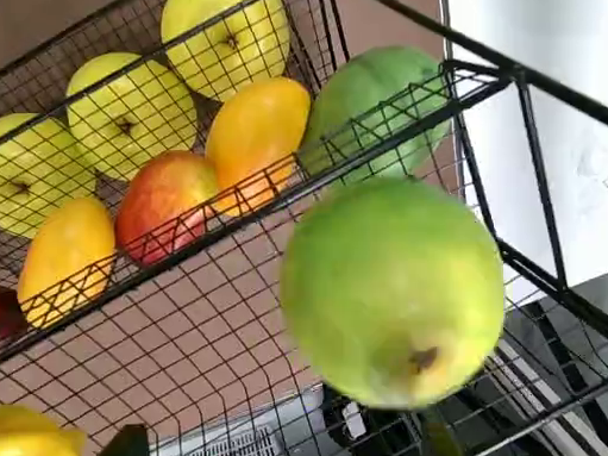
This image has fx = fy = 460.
**how far from the green apple at 33,172 are the gripper tips right now
Options: 55.3 cm | 35.4 cm**
35.4 cm

